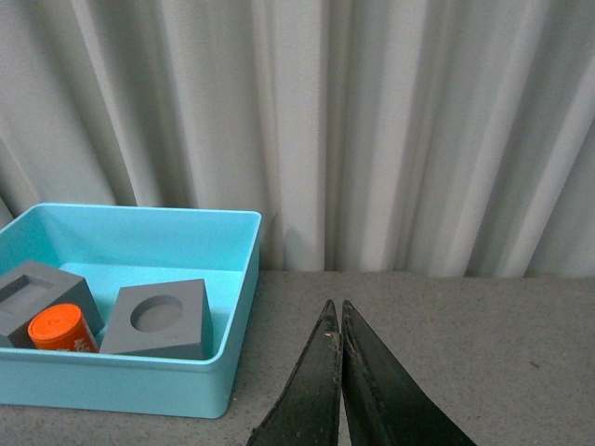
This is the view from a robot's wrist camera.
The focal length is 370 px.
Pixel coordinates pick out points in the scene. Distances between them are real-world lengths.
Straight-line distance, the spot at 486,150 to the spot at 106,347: 47 cm.
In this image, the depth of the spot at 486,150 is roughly 45 cm.
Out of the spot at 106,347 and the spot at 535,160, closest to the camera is the spot at 106,347.
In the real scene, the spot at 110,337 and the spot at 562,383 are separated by 47 cm, point to point.
